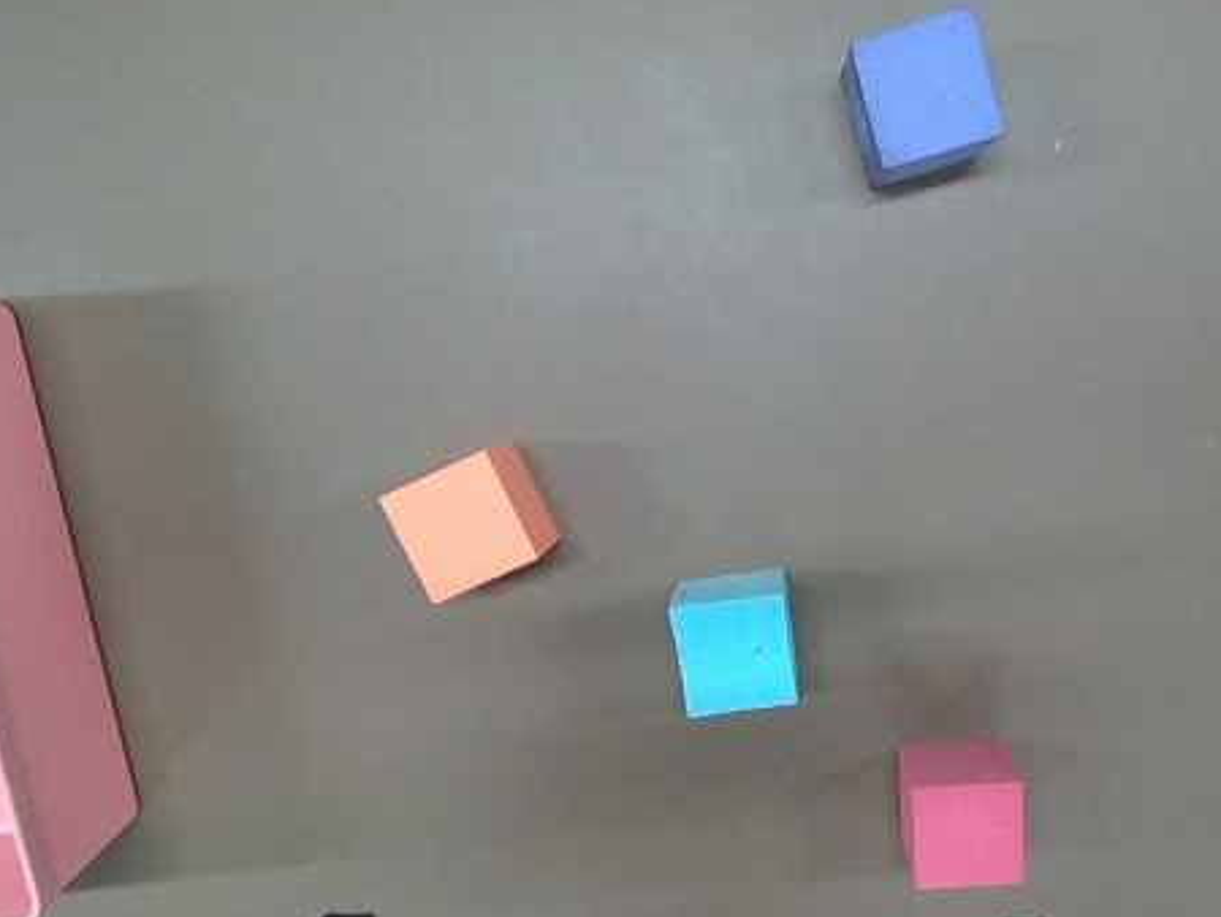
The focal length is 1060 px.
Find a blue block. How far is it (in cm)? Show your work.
Location: (918, 80)
Edges: (850, 118), (991, 77)
Size in the image = √((991 − 850)² + (118 − 77)²) = 147 px
Physical size ≈ 6.8 cm
Depth = focal length × physical size ÷ size in the image = 1060 × 6.8 ÷ 147 = 49.0 cm
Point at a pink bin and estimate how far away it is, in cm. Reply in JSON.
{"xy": [6, 771], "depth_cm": 50.6}
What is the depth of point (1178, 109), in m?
0.54
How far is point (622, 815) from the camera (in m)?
0.62
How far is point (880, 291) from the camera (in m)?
0.56
